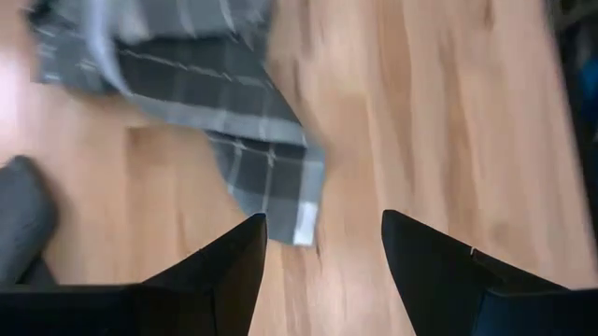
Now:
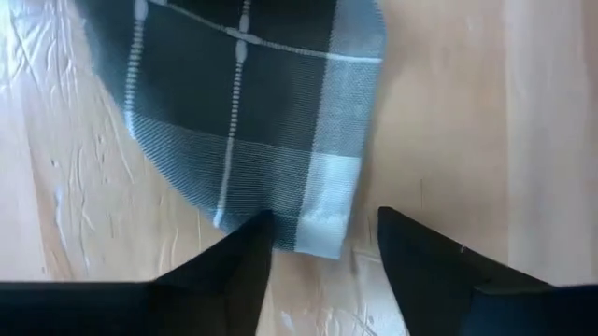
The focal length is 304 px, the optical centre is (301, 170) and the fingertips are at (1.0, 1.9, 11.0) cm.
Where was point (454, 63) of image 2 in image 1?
[356, 169]
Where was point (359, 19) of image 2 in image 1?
[315, 149]
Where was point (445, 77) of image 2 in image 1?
[353, 174]
